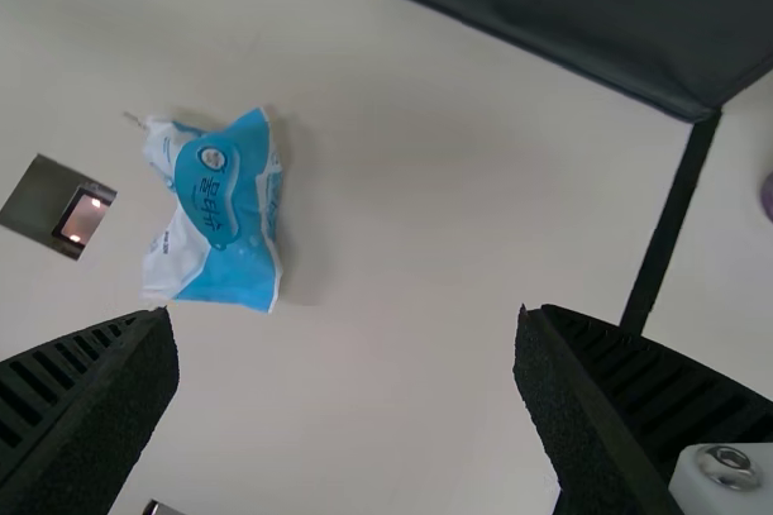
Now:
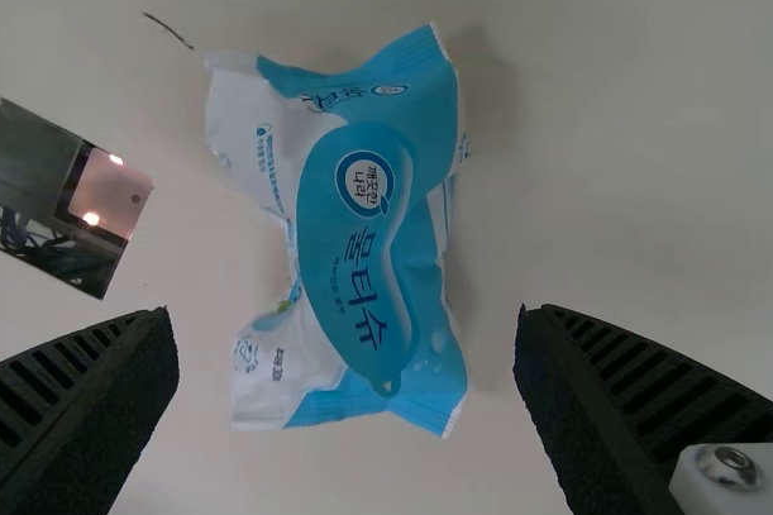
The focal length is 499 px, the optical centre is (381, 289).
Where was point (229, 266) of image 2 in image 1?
[155, 237]
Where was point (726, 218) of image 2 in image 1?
[438, 201]
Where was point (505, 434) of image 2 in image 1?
[321, 333]
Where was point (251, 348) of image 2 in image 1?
[155, 240]
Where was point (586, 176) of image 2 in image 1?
[356, 182]
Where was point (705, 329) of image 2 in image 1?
[436, 264]
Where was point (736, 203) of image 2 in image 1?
[442, 193]
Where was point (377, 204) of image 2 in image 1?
[218, 167]
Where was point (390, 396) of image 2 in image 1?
[219, 250]
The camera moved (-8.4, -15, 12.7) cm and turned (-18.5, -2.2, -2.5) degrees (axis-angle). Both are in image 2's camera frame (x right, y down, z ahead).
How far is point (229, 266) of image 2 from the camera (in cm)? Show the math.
Match in image 1: (155, 237)
Lens distortion: small
Corrected for the turn = (155, 237) rotated by (18.5, 2.2, 2.5) degrees = (164, 54)
Parallax in y = 54 - 266 = -212 px
Pixels from centre = 54 - 289 = -235 px
Depth = (focal length * move down - pixels from centre * move ahead) / parallax = (499 * (-15) - (-235) * 12.7) / (-212) = (-7485 - (-2984.5)) / (-212) = -4500.5 / (-212) = 21.2 cm
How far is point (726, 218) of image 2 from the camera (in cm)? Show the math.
Match in image 1: (438, 201)
Lens distortion: small
Corrected for the turn = (438, 201) rotated by (18.5, 2.2, 2.5) degrees = (474, 21)
Parallax in x = 474 - 726 = -252 px
Pixels from centre = 474 - 381 = 93 px
Depth = (focal length * move right - pixels from centre * move ahead) / parallax = (499 * (-8.4) - 93 * 12.7) / (-252) = (-4191.6 - 1181.1) / (-252) = -5372.7 / (-252) = 21.3 cm
